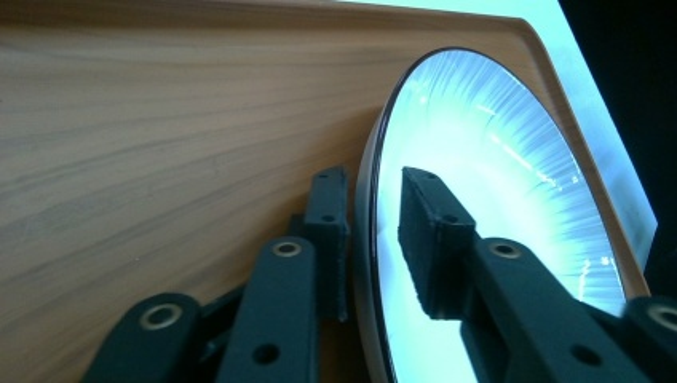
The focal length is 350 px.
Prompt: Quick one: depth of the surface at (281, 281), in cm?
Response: 6.1 cm

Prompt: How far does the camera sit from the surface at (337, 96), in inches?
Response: 5.2 in

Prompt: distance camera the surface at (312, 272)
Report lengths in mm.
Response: 64 mm

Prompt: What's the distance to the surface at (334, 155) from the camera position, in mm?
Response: 122 mm

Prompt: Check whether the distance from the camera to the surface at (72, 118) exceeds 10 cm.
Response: no

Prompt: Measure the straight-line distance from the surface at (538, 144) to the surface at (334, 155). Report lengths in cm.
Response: 12.3 cm

